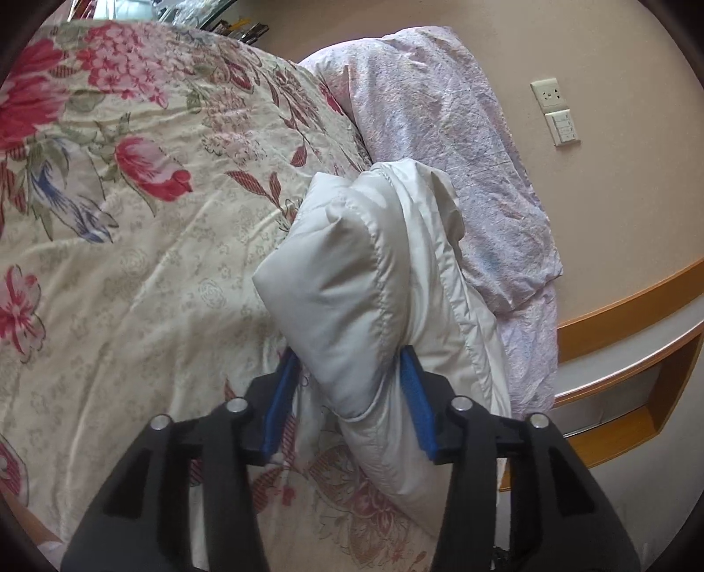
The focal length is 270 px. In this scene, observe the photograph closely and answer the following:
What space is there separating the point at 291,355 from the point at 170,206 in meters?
0.088

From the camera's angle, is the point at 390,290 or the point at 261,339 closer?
the point at 390,290

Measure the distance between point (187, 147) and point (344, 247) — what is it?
0.106 metres

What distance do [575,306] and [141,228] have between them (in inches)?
36.73

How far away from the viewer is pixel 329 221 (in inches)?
4.03

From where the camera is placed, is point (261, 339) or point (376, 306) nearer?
point (376, 306)

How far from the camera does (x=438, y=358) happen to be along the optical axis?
130 mm

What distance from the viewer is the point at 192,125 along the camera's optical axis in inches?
4.58

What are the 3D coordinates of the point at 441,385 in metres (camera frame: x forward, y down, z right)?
(0.090, 0.036, 0.033)

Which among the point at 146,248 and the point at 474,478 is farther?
the point at 146,248

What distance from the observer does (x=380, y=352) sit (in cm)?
11.0

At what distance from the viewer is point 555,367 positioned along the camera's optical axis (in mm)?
617

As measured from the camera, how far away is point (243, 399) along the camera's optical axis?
7.7 cm

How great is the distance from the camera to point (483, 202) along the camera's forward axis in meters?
0.455

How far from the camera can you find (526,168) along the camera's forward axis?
0.506m

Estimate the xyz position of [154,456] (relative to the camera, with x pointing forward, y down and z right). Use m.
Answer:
(0.049, 0.047, -0.054)

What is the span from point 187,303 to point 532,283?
62.5 centimetres

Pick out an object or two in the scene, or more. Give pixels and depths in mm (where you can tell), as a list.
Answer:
- wooden bedside shelf (616, 352)
- pale pink crumpled pillow (440, 132): 413 mm
- floral bedspread (132, 242): 80 mm
